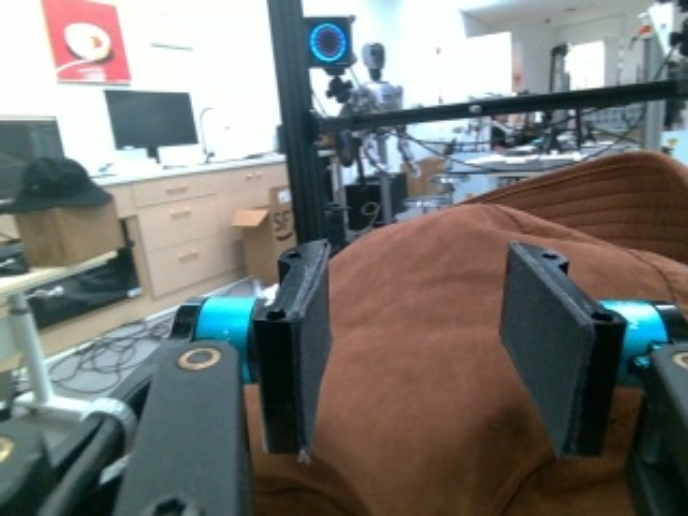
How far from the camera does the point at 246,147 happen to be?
4.157 metres

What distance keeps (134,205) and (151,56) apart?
121.5 centimetres

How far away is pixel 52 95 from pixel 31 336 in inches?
71.30

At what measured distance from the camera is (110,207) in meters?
1.695

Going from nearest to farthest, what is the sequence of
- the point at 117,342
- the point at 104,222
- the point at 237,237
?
the point at 104,222 < the point at 117,342 < the point at 237,237

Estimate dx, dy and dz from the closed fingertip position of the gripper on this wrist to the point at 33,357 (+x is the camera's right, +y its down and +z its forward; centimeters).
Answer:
(-121.0, 37.8, 174.9)

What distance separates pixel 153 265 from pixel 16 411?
1286mm

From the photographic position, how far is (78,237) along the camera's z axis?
155.2 centimetres

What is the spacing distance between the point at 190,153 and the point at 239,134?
1.802 feet

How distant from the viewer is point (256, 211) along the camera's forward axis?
11.416ft

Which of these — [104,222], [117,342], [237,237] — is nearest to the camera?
[104,222]

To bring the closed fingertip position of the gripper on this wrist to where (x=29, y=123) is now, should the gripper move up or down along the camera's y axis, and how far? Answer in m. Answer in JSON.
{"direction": "up", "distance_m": 0.508}

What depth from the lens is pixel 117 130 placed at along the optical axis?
3.275 m

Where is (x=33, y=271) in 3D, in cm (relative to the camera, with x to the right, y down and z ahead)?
(-96.0, 4.3, 149.8)

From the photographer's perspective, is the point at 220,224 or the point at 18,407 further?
the point at 220,224

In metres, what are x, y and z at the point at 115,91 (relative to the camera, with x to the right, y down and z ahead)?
(-1.546, -1.130, 3.244)

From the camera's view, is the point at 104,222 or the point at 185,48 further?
the point at 185,48

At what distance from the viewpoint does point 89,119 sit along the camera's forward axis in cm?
314.1

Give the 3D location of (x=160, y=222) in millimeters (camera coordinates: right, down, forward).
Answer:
(-1203, -234, 3142)

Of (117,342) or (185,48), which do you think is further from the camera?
(185,48)

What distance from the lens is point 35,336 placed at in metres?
1.884

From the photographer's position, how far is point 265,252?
3.402m

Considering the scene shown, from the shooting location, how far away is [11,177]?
175.9cm

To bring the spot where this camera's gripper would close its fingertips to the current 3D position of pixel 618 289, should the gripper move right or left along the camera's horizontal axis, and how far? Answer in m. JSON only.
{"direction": "right", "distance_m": 0.086}

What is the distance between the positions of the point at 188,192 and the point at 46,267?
182.7 centimetres

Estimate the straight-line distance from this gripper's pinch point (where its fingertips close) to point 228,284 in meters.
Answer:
3.593

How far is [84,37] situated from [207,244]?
5.053 ft
